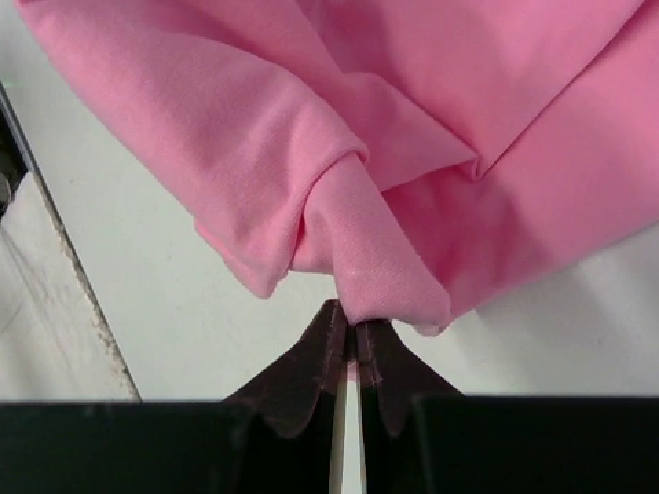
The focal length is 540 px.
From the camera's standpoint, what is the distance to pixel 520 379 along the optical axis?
0.226m

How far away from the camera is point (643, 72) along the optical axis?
173 mm

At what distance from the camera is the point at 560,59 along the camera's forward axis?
0.605ft

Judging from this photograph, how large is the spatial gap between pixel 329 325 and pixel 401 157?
0.324ft

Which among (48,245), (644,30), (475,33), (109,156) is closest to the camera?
(644,30)

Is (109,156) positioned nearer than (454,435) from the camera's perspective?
No

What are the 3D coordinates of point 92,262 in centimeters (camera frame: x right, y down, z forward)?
(-19.1, 1.2, 44.6)

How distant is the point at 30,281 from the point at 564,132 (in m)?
0.512

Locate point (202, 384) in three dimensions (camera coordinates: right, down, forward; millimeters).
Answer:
(-87, 95, 380)

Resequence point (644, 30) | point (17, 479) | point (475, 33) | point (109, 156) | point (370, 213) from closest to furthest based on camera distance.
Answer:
1. point (17, 479)
2. point (370, 213)
3. point (644, 30)
4. point (475, 33)
5. point (109, 156)

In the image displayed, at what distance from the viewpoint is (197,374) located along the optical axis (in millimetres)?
383

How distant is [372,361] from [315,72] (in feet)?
0.372

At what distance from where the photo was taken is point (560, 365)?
21.3 cm

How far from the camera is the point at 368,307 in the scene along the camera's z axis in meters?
0.124

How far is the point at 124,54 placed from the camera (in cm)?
13.9

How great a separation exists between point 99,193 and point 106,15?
29.7cm

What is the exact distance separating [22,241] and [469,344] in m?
0.459

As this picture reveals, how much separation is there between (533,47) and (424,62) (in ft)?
0.143

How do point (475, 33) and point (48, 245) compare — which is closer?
point (475, 33)

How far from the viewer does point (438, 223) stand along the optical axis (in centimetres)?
21.9

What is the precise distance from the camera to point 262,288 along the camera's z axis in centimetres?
15.0

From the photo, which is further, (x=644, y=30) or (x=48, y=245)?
(x=48, y=245)

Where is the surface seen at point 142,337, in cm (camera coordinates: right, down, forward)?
(-14.2, 6.9, 42.0)
